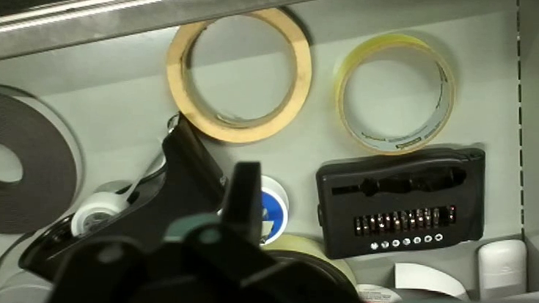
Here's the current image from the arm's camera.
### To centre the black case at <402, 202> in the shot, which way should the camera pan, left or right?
right

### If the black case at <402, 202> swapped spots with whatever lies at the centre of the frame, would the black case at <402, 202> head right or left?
left

